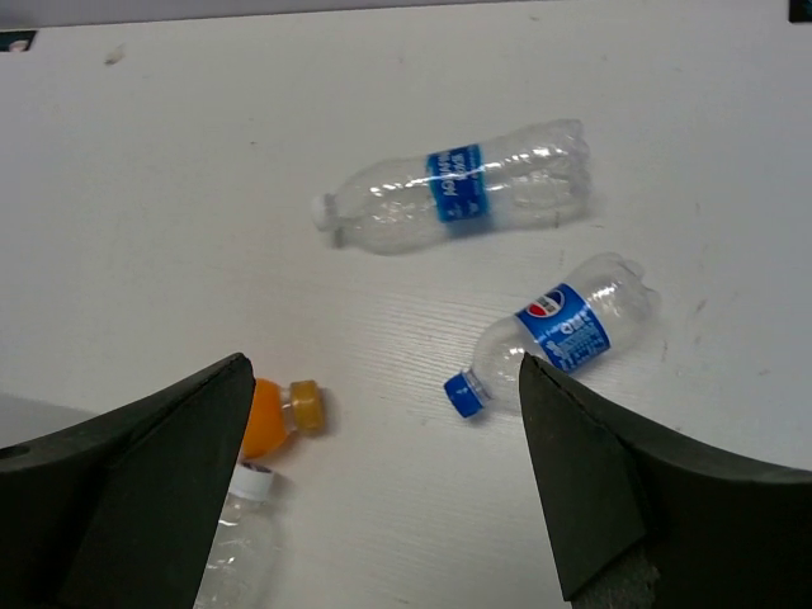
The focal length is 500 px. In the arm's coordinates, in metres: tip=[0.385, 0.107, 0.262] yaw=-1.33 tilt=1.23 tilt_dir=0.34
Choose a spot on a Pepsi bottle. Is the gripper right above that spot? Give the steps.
Pepsi bottle: pixel (565, 327)
Spot straight below the gripper: (484, 435)
Error right in the picture ≈ 0.062 m
Error up in the picture ≈ 0.063 m
Picture right, in the arm's axes = (cos(yaw), sin(yaw)) = (cos(-1.33), sin(-1.33)) = (0.238, -0.971)
Picture up, in the arm's axes = (-sin(yaw), cos(yaw)) = (0.971, 0.238)
Move = error right × picture right + error up × picture up = 0.062 × (0.238, -0.971) + 0.063 × (0.971, 0.238) = (0.076, -0.045) m
Goal = tip + move = (0.385, 0.107) + (0.076, -0.045) = (0.461, 0.062) m
Length of the move = √(0.076² + (-0.045)²) = 0.088 m
Lined up (within 0.02 m)? 0.088 ≥ 0.02, so no
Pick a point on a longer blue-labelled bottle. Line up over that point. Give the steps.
Longer blue-labelled bottle: pixel (457, 190)
Spot straight below the gripper: (484, 435)
Error right in the picture ≈ -0.007 m
Error up in the picture ≈ 0.178 m
Picture right, in the arm's axes = (cos(yaw), sin(yaw)) = (cos(-1.33), sin(-1.33)) = (0.238, -0.971)
Picture up, in the arm's axes = (-sin(yaw), cos(yaw)) = (0.971, 0.238)
Move = error right × picture right + error up × picture up = -0.007 × (0.238, -0.971) + 0.178 × (0.971, 0.238) = (0.171, 0.049) m
Goal = tip + move = (0.385, 0.107) + (0.171, 0.049) = (0.556, 0.156) m
Length of the move = √(0.171² + 0.049²) = 0.178 m
Lined up to begin with (within 0.02 m)? 0.178 ≥ 0.02, so no
